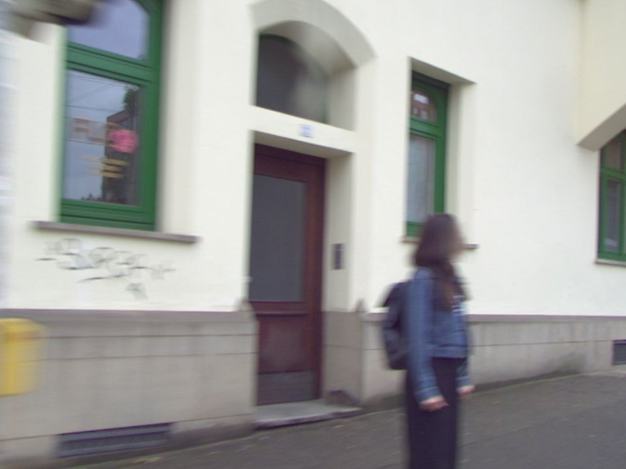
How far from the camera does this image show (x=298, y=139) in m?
5.69

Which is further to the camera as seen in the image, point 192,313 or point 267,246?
point 267,246

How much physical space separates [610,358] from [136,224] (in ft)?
22.1

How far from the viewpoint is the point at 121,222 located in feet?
15.6

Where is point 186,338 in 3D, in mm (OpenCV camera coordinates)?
(-925, 730, 4609)

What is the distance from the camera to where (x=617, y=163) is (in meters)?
10.8

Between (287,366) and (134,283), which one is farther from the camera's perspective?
(287,366)

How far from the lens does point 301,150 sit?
6.09 meters

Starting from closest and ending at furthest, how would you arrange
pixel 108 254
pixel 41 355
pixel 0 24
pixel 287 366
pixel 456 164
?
pixel 0 24
pixel 41 355
pixel 108 254
pixel 287 366
pixel 456 164

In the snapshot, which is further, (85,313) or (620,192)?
(620,192)

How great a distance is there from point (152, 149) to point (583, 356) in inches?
239

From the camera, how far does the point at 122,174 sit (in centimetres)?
477

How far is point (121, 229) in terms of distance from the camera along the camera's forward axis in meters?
4.36

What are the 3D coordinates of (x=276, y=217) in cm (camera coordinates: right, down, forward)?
(-41, -19, 732)

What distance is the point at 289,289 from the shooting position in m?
7.07

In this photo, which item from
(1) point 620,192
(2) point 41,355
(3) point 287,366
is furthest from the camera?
(1) point 620,192

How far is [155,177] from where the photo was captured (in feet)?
16.2

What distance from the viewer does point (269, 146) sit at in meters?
5.85

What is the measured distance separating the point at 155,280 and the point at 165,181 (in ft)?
2.56

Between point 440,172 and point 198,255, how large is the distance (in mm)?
3364

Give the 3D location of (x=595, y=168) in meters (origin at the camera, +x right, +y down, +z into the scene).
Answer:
(3.77, -0.84, 8.74)

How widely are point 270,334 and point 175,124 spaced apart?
6.61ft

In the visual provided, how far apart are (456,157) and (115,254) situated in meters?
4.14
